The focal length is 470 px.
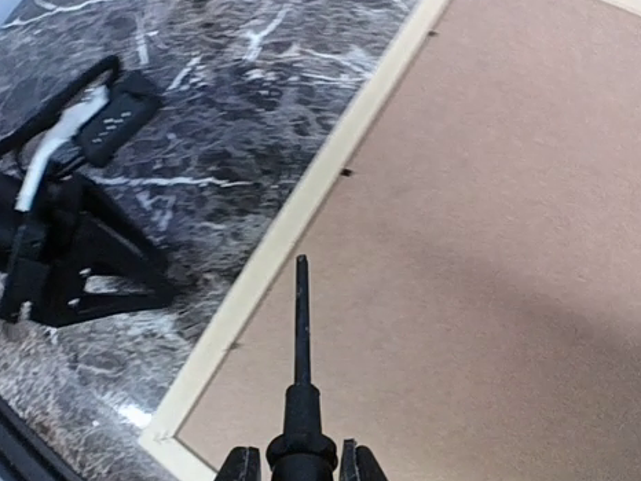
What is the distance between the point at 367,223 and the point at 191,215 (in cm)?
12.6

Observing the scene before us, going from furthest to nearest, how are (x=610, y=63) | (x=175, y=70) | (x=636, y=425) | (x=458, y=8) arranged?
(x=175, y=70) → (x=458, y=8) → (x=610, y=63) → (x=636, y=425)

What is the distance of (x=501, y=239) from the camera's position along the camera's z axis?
0.850ft

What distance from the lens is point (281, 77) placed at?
348 millimetres

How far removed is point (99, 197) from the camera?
27.1 cm

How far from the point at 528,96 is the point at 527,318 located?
14.5 cm

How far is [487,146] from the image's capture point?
0.912 ft

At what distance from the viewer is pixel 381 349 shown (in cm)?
25.8

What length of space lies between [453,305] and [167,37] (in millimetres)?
350

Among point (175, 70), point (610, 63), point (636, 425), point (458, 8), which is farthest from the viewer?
point (175, 70)

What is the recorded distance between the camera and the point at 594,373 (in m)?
0.23

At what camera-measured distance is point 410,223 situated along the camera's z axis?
0.28 metres

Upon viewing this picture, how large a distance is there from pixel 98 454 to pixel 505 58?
0.39m

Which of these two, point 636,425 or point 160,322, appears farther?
point 160,322

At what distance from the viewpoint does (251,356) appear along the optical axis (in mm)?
257

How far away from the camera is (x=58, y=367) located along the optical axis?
1.009 ft

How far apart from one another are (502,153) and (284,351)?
17.7 cm

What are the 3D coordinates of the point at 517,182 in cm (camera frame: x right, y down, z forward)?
(11.9, -3.5, 26.6)

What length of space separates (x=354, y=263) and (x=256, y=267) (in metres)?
0.06

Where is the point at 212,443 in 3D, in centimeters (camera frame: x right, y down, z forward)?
(-5.9, 11.4, 24.3)

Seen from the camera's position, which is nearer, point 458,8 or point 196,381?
point 196,381

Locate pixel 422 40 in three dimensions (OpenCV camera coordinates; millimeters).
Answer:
(74, -142, 310)

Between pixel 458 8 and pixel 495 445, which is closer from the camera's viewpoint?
pixel 495 445
